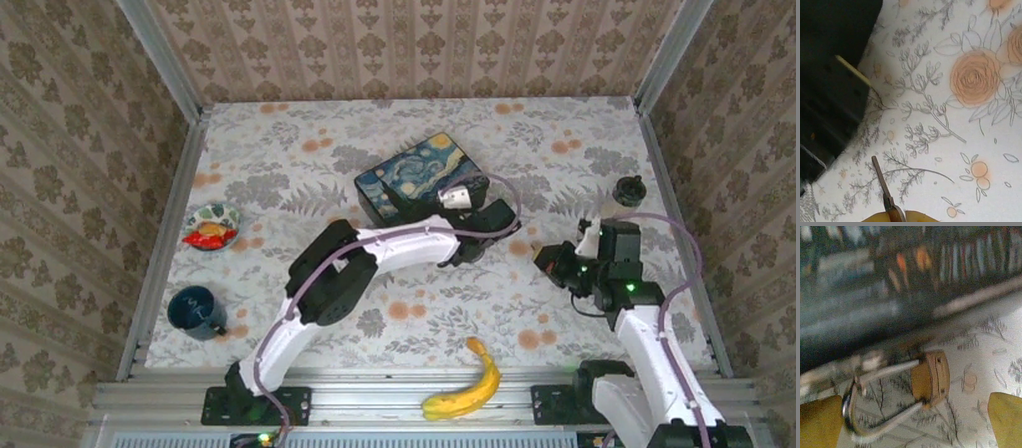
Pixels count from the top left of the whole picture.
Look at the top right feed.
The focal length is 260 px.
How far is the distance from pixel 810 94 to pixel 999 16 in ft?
0.453

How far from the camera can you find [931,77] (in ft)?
0.709

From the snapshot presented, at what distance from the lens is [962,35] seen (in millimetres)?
198

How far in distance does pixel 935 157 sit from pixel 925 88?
2.27 inches

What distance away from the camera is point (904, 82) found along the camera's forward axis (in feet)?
0.776

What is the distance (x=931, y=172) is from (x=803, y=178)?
101 mm

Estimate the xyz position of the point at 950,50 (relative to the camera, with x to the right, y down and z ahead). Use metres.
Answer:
(0.030, -0.046, 0.205)

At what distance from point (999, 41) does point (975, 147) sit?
0.074 metres

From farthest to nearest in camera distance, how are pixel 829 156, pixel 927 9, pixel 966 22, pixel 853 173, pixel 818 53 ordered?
pixel 853 173 > pixel 818 53 > pixel 927 9 > pixel 966 22 > pixel 829 156

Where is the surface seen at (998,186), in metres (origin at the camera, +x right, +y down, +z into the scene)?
(0.059, 0.051, 0.174)

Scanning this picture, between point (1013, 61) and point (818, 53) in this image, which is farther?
point (818, 53)

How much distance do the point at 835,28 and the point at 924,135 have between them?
0.423ft

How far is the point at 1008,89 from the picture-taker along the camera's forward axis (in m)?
0.173

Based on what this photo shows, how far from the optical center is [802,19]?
8.51 inches

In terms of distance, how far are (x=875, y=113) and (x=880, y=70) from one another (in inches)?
1.68

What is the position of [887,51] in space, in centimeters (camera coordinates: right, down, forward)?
(-2.3, -5.8, 25.3)

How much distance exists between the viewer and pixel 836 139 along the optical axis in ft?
0.572

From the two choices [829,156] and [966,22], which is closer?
[829,156]

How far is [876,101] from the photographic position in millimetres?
262

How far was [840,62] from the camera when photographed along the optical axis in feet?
0.659

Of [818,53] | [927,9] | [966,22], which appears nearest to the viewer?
[966,22]

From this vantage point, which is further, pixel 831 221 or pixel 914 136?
pixel 831 221

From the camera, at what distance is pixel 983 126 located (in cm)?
18.4
